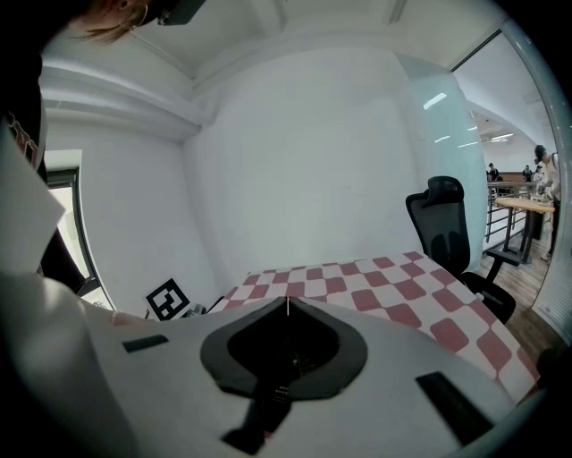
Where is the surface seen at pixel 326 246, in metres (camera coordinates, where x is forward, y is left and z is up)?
(1.046, -0.320, -0.110)

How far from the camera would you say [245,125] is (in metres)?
0.868

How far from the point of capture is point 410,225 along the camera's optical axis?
85.2 centimetres

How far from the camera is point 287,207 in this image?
3.334 ft

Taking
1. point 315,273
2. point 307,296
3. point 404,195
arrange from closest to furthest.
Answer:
point 307,296 → point 315,273 → point 404,195

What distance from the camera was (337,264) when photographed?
1.714 feet

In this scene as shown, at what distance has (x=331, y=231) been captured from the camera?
3.297 feet

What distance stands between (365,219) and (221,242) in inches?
49.63

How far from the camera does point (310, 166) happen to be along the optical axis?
90.1 centimetres

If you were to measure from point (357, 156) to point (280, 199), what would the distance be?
648 mm

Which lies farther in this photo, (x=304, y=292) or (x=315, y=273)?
(x=315, y=273)

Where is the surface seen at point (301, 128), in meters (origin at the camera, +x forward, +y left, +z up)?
(0.825, -0.109, 0.748)

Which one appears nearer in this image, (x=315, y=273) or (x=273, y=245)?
(x=315, y=273)

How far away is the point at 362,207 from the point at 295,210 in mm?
502

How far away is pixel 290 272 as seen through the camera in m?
0.554

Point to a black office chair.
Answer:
(442, 223)

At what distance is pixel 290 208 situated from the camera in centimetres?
101.5

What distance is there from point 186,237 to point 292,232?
0.957 meters
